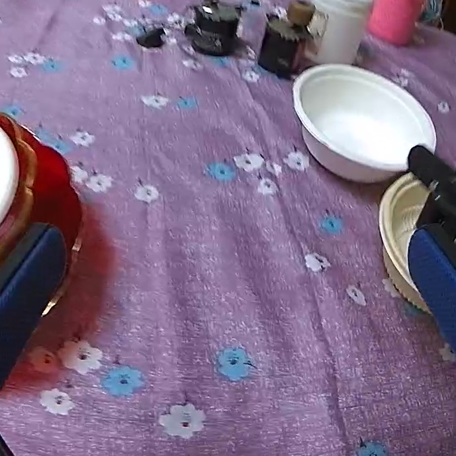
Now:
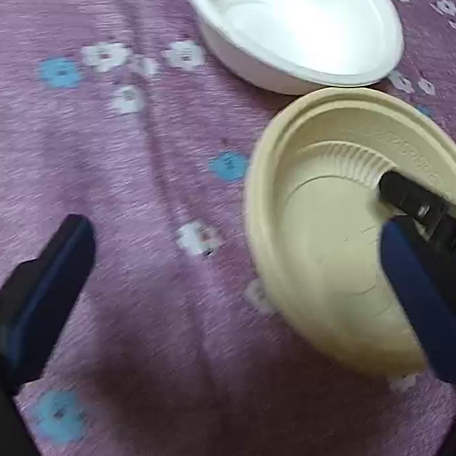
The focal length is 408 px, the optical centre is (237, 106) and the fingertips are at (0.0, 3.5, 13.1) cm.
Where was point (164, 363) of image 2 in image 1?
[298, 331]
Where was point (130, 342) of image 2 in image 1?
[278, 319]
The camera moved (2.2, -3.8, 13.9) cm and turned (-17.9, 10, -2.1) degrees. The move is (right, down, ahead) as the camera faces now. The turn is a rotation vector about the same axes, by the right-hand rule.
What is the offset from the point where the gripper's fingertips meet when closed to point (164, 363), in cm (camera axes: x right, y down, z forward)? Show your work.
Same point in image 1: (298, 331)
Lens distortion: large, but it mostly cancels out here
Without the rotation = (298, 331) rotated by (17.9, -10, 2.1) degrees = (218, 184)
Parallax in y = 184 - 363 = -179 px
Pixels from centre = 184 - 106 = 78 px
Depth = (focal length · move down - pixels from centre · move ahead) / parallax = (408 · (-3.8) - 78 · 13.9) / (-179) = (-1550.4 - 1084.2) / (-179) = -2634.6 / (-179) = 14.7 cm
Right of the camera ≈ -3.1 cm
Down from the camera ≈ 10.9 cm
Offset = (right, down, depth) - fingertips = (-3.1, 10.9, 14.7) - (0.0, 3.5, 13.1) = (-3.1, 7.4, 1.6) cm
If I closed now, would that point be between the fingertips? no
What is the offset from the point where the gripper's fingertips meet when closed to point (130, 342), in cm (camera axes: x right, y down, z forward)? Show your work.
Same point in image 1: (278, 319)
Lens distortion: large, but it mostly cancels out here
Without the rotation = (278, 319) rotated by (17.9, -10, 2.1) degrees = (201, 175)
Parallax in y = 175 - 342 = -167 px
Pixels from centre = 175 - 106 = 69 px
Depth = (focal length · move down - pixels from centre · move ahead) / parallax = (408 · (-3.8) - 69 · 13.9) / (-167) = (-1550.4 - 959.1) / (-167) = -2509.5 / (-167) = 15.0 cm
Right of the camera ≈ -4.6 cm
Down from the camera ≈ 10.2 cm
Offset = (right, down, depth) - fingertips = (-4.6, 10.2, 15.0) - (0.0, 3.5, 13.1) = (-4.6, 6.7, 1.9) cm
If I closed now, would that point be between the fingertips? no
